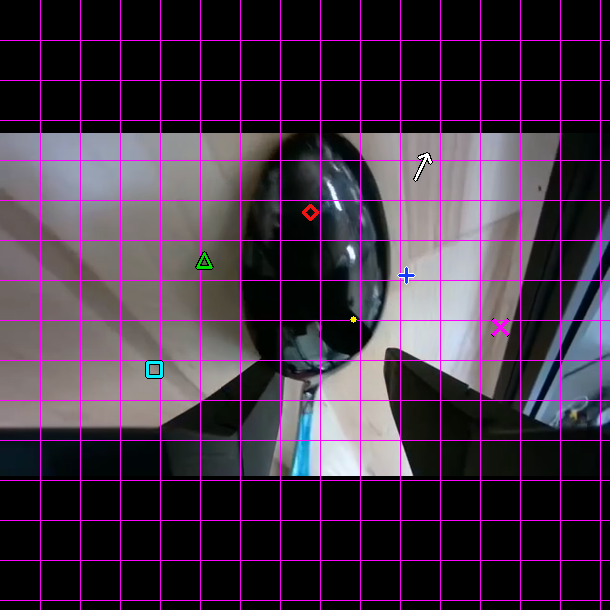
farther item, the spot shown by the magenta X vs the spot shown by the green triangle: The spot shown by the magenta X
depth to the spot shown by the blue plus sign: 11 centimeters
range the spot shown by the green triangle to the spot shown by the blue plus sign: 7 centimeters
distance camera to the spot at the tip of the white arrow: 9 centimeters
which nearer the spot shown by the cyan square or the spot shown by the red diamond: The spot shown by the red diamond
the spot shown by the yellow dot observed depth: 8 centimeters
